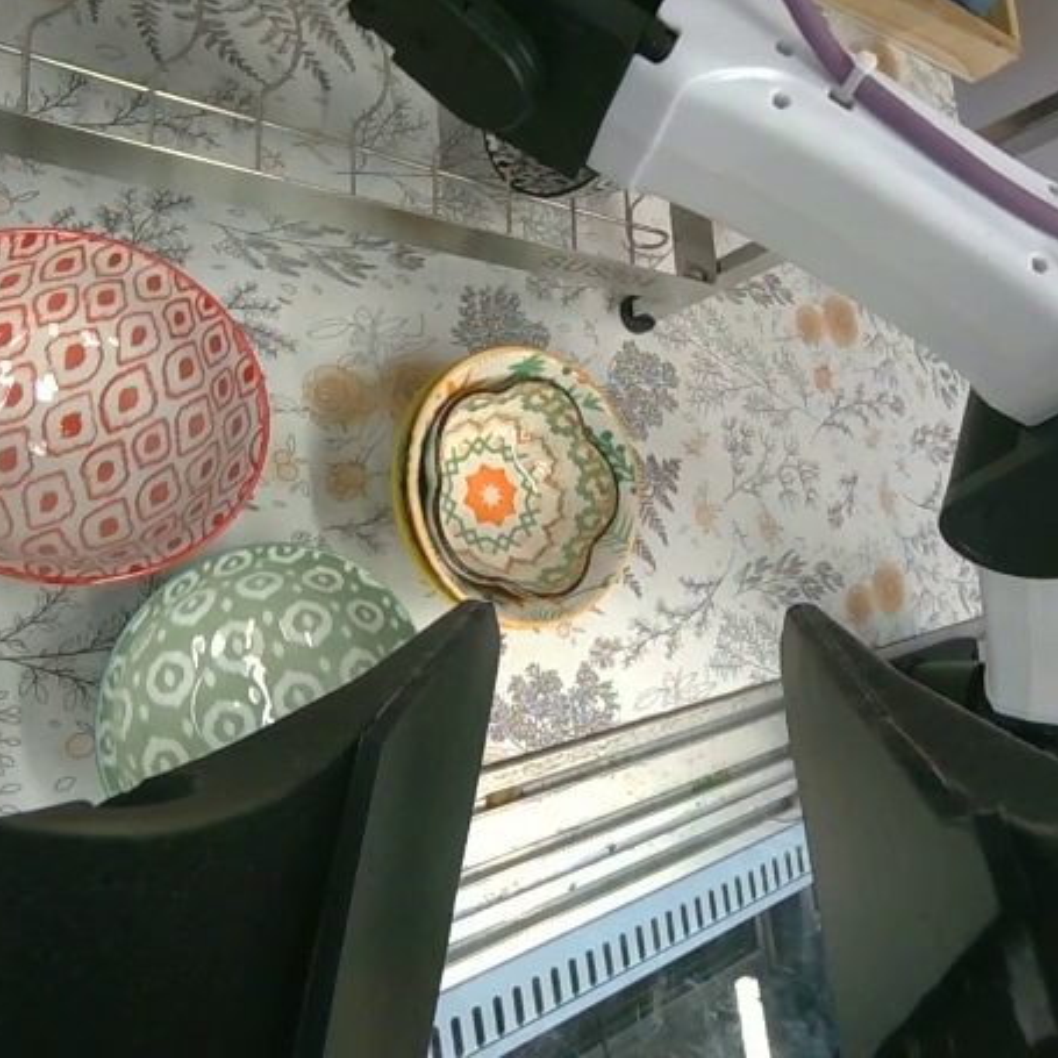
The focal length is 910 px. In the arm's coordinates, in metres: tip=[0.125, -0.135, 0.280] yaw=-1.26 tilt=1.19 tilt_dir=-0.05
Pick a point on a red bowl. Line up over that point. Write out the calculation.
Red bowl: at (91, 412)
Going straight down, the gripper lands at: (214, 652)
Gap right in the image ≈ -0.041 m
Gap up in the image ≈ 0.088 m
Image right, in the arm's axes = (cos(yaw), sin(yaw)) = (cos(-1.26), sin(-1.26)) = (0.306, -0.952)
Image up, in the arm's axes = (-sin(yaw), cos(yaw)) = (0.952, 0.306)
Move = gap right × image right + gap up × image up = -0.041 × (0.306, -0.952) + 0.088 × (0.952, 0.306) = (0.071, 0.066) m
New position = tip + move = (0.125, -0.135) + (0.071, 0.066) = (0.196, -0.069) m
Length of the move = √(0.071² + 0.066²) = 0.097 m
Lined up before moving (within 0.02 m)? 0.097 ≥ 0.02, so no
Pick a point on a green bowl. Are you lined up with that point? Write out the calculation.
Green bowl: at (259, 628)
Going straight down, the gripper lands at: (214, 652)
Gap right in the image ≈ 0.014 m
Gap up in the image ≈ 0.009 m
Image right, in the arm's axes = (cos(yaw), sin(yaw)) = (cos(-1.26), sin(-1.26)) = (0.306, -0.952)
Image up, in the arm's axes = (-sin(yaw), cos(yaw)) = (0.952, 0.306)
Move = gap right × image right + gap up × image up = 0.014 × (0.306, -0.952) + 0.009 × (0.952, 0.306) = (0.013, -0.011) m
New position = tip + move = (0.125, -0.135) + (0.013, -0.011) = (0.138, -0.146) m
Length of the move = √(0.013² + (-0.011)²) = 0.017 m
Lined up (within 0.02 m)? 0.017 < 0.02, so yes
